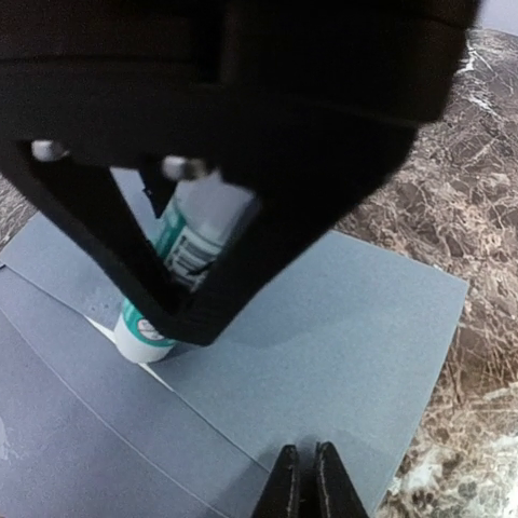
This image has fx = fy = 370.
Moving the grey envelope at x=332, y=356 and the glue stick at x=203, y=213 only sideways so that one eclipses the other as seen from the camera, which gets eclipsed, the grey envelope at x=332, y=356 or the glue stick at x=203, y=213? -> the grey envelope
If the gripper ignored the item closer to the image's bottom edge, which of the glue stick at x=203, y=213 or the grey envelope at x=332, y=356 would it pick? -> the glue stick
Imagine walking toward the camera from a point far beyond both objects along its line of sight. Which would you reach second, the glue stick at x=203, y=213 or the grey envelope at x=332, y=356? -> the glue stick
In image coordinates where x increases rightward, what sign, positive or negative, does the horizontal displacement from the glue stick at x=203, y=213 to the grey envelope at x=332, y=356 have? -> positive
